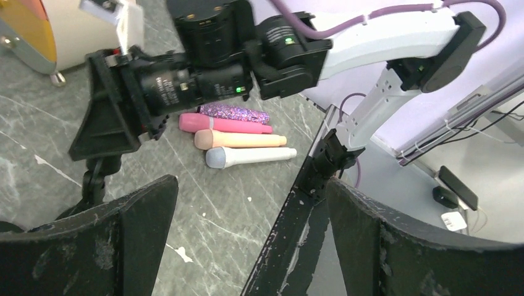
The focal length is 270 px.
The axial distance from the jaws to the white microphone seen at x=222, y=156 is 25.7 cm.
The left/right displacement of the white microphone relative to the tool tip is 7.6 cm left.
